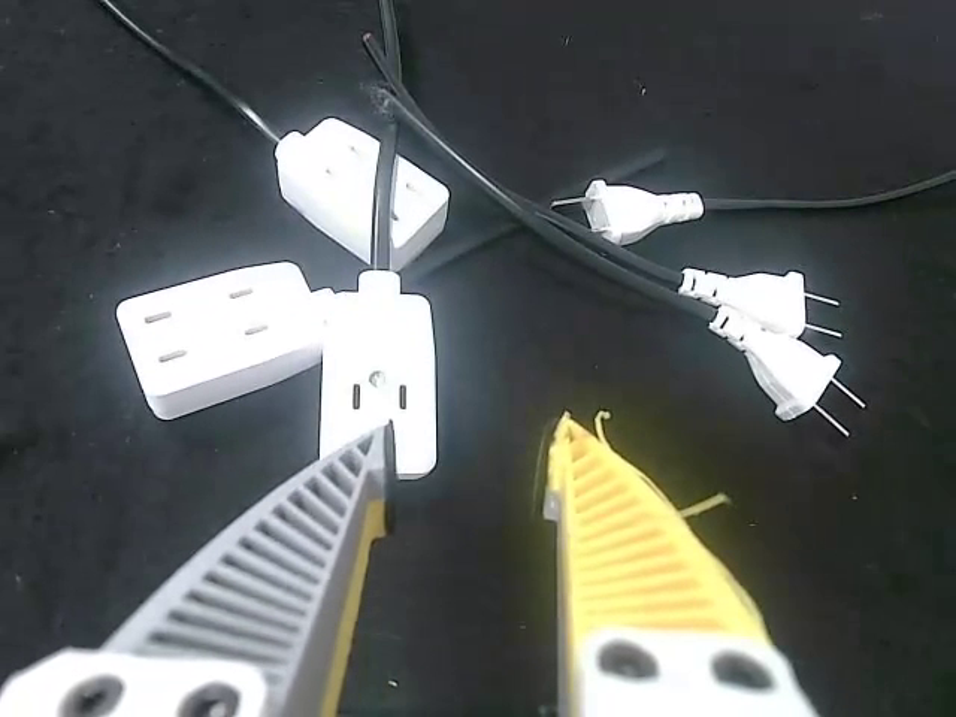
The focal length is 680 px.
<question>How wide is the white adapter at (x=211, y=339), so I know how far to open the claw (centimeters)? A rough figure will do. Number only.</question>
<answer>3</answer>
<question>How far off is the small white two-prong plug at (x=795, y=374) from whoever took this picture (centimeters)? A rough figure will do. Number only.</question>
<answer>20</answer>
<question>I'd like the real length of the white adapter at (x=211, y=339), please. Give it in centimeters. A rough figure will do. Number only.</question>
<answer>5</answer>
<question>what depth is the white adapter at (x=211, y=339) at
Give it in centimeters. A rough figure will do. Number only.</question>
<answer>18</answer>
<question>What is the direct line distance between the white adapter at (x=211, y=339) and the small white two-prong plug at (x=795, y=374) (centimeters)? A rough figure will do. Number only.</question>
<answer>17</answer>
